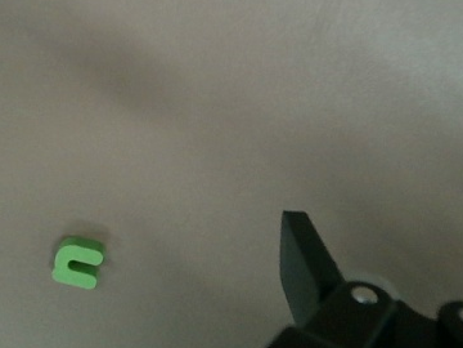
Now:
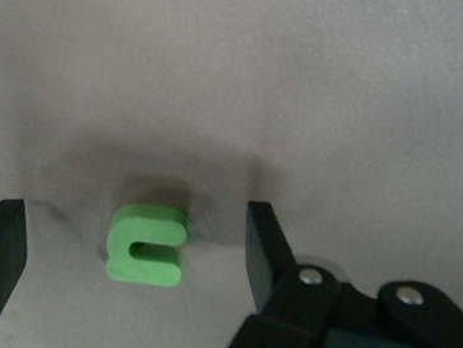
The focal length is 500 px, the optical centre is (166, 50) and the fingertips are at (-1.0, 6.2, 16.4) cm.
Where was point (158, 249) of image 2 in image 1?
[85, 266]
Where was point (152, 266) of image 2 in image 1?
[81, 276]
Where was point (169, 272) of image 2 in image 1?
[89, 280]
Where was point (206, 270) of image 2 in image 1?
[114, 281]
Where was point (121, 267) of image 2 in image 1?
[62, 274]
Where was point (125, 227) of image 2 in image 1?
[66, 250]
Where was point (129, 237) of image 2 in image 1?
[68, 257]
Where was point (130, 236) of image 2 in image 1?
[69, 256]
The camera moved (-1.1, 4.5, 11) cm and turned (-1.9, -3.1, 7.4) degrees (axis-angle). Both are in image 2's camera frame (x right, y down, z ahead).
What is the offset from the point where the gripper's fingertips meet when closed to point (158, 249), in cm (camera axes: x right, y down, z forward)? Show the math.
Match in image 1: (85, 266)
Lens distortion: small
Without the rotation = (85, 266) rotated by (1.9, 3.1, -7.4) degrees = (140, 252)
Parallax in x = 140 − 158 = -18 px
Pixels from centre = 140 − 166 = -26 px
Depth = (focal length × move right − pixels from centre × move ahead) / parallax = (500 × (-1.1) − (-26) × 11) / (-18) = (-550 − (-286)) / (-18) = -264 / (-18) = 14.7 cm
Right of the camera = (x − centre x) × depth / focal length = (158 − 166) × 14.7 / 500 = -0.2 cm
Down from the camera = (y − centre y) × depth / focal length = (249 − 50) × 14.7 / 500 = 5.9 cm
Offset = (right, down, depth) − fingertips = (-0.2, 5.9, 14.7) − (-1.0, 6.2, 16.4) = (0.8, -0.3, -1.7) cm
If I closed now, would that point be between the fingertips? yes
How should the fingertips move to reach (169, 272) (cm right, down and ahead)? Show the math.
Match in image 1: (89, 280)
Lens distortion: small
Without the rotation = (89, 280) rotated by (1.9, 3.1, -7.4) degrees = (146, 265)
Parallax in x = 146 − 169 = -23 px
Pixels from centre = 146 − 166 = -20 px
Depth = (focal length × move right − pixels from centre × move ahead) / parallax = (500 × (-1.1) − (-20) × 11) / (-23) = (-550 − (-220)) / (-23) = -330 / (-23) = 14.3 cm
Right of the camera = (x − centre x) × depth / focal length = (169 − 166) × 14.3 / 500 = 0.1 cm
Down from the camera = (y − centre y) × depth / focal length = (272 − 50) × 14.3 / 500 = 6.3 cm
Offset = (right, down, depth) − fingertips = (0.1, 6.3, 14.3) − (-1.0, 6.2, 16.4) = (1.1, 0.1, -2.1) cm
If I closed now, would that point be between the fingertips? yes
